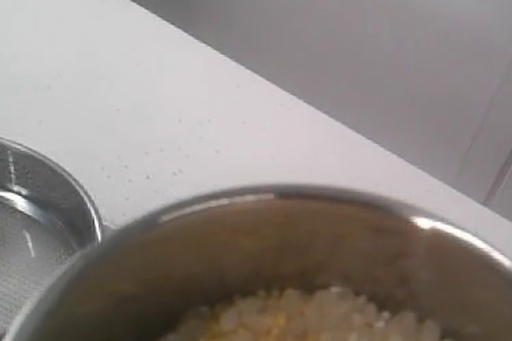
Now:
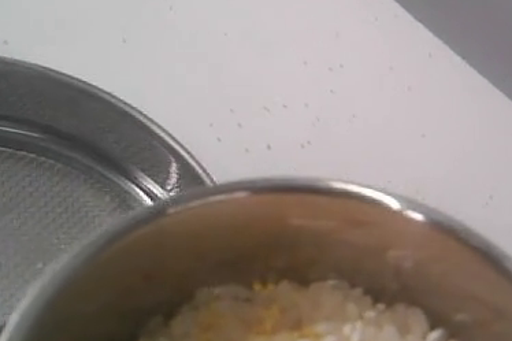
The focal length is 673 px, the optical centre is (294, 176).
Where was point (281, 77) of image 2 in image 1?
[160, 140]
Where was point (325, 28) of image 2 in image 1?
[198, 107]
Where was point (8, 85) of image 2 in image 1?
out of view
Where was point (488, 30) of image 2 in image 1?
[399, 119]
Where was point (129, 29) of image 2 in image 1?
[45, 120]
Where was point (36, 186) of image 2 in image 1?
out of view
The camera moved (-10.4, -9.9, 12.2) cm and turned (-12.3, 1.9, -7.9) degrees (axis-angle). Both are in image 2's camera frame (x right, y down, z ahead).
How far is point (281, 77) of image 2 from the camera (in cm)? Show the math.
Match in image 1: (160, 140)
Lens distortion: small
Without the rotation = (160, 140) rotated by (12.3, -1.9, 7.9) degrees = (148, -30)
Parallax in x = 148 − 281 = -133 px
Pixels from centre = 148 − 294 = -146 px
Depth = (focal length × move right − pixels from centre × move ahead) ÷ parallax = (673 × (-10.4) − (-146) × 12.2) ÷ (-133) = (-6999.2 − (-1781.2)) ÷ (-133) = -5218 ÷ (-133) = 39.2 cm
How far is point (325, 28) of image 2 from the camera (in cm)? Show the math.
Match in image 1: (198, 107)
Lens distortion: small
Without the rotation = (198, 107) rotated by (12.3, -1.9, 7.9) degrees = (191, -60)
Parallax in x = 191 − 325 = -134 px
Pixels from centre = 191 − 294 = -103 px
Depth = (focal length × move right − pixels from centre × move ahead) ÷ parallax = (673 × (-10.4) − (-103) × 12.2) ÷ (-134) = (-6999.2 − (-1256.6)) ÷ (-134) = -5742.6 ÷ (-134) = 42.9 cm
